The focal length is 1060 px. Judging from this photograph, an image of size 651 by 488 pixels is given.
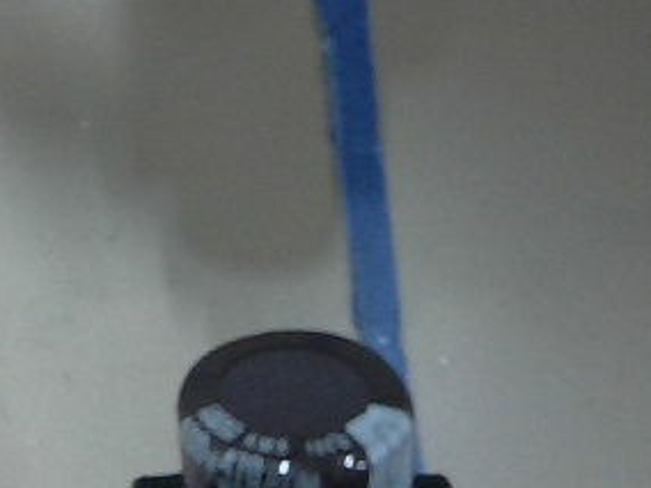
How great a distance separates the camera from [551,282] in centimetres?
21.4

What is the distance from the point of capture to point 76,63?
191mm

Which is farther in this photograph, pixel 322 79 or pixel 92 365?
pixel 92 365

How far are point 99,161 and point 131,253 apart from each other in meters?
0.020

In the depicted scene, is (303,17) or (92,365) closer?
(303,17)

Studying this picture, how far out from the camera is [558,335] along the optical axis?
21.9 cm

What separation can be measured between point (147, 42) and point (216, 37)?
13 millimetres

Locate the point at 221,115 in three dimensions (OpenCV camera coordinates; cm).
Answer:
(-1.9, -2.4, 19.6)

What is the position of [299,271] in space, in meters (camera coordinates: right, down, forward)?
(-0.005, 0.005, 0.211)

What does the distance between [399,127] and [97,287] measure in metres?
0.068

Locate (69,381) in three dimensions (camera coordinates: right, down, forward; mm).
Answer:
(-53, 29, 219)

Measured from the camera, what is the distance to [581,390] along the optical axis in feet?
0.739

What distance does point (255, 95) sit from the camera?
19.5 centimetres

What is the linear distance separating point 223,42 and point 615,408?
110 mm

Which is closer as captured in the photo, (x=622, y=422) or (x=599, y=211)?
(x=599, y=211)

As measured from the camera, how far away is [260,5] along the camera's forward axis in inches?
7.40

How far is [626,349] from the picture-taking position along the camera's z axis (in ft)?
0.726

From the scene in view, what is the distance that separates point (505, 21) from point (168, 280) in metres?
0.081

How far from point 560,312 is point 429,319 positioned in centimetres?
2.5

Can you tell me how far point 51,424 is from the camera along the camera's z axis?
0.733ft

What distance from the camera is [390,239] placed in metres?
0.209
